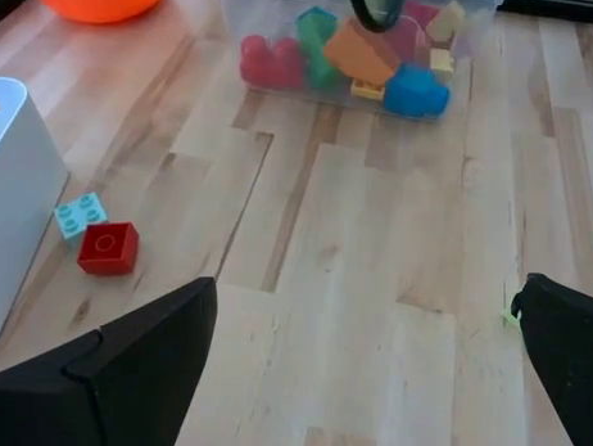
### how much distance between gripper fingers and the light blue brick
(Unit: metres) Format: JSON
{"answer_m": 0.282}

